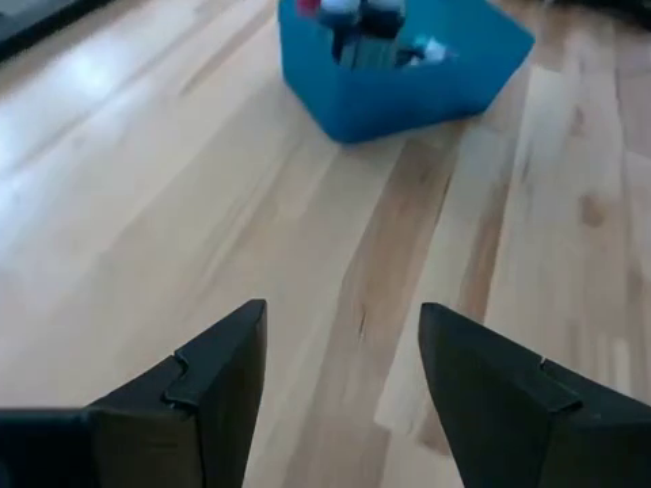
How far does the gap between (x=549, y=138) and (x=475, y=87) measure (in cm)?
9.0

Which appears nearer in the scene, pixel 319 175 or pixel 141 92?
pixel 319 175

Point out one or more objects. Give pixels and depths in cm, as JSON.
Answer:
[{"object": "container", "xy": [417, 94], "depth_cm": 33.0}]

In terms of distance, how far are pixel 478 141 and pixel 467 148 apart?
16mm

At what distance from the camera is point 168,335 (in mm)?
229

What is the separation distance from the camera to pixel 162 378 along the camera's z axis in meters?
0.066

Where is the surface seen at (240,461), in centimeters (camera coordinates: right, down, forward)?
(-1.6, 4.0, 8.0)

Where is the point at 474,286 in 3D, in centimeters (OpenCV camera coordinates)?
(9.4, 2.7, 28.1)

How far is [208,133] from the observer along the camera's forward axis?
330 millimetres

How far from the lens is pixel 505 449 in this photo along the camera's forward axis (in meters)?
0.071

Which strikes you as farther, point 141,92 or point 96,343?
point 141,92

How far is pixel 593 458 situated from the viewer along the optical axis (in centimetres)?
5.4

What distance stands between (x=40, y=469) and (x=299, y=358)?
203 millimetres

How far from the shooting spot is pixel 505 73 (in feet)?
1.192

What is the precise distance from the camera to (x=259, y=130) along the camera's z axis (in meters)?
0.341

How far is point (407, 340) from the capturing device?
0.818ft

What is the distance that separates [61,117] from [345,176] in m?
0.214

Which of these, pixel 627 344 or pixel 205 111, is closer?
pixel 627 344
